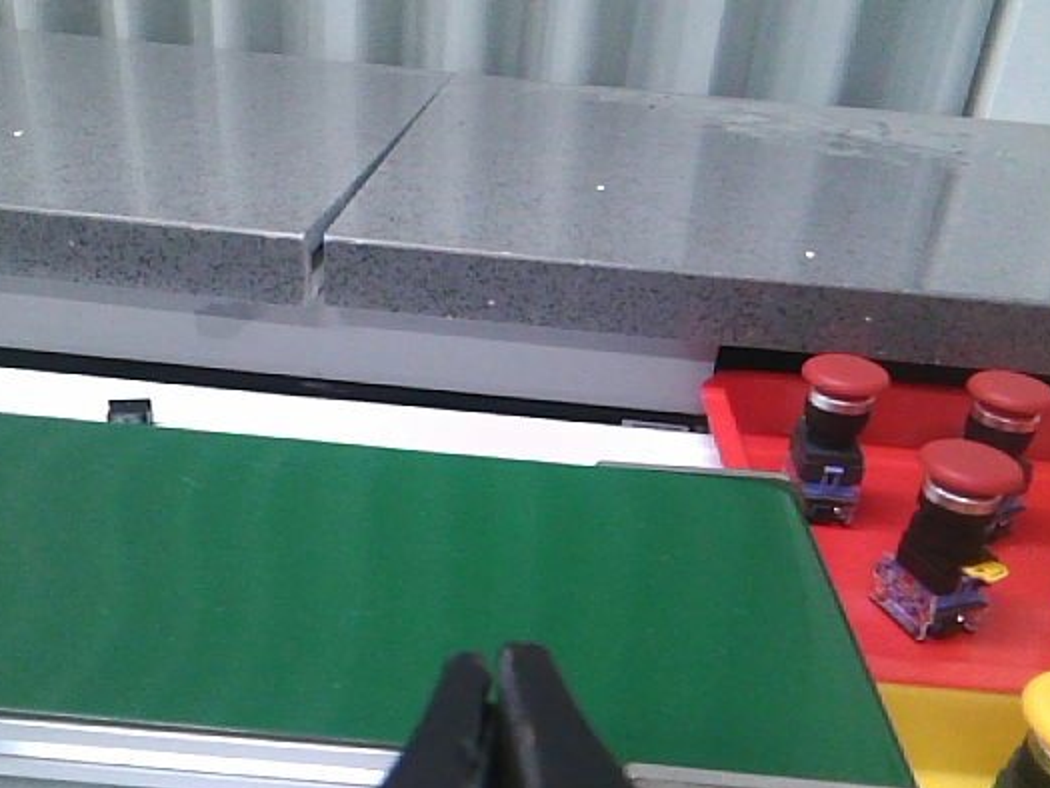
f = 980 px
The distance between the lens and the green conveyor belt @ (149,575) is 29.7 cm.
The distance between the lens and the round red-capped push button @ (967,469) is 37.5 cm.
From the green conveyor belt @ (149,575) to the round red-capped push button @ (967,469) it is 29.5 cm.
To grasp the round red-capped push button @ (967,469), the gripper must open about 3.5 cm.
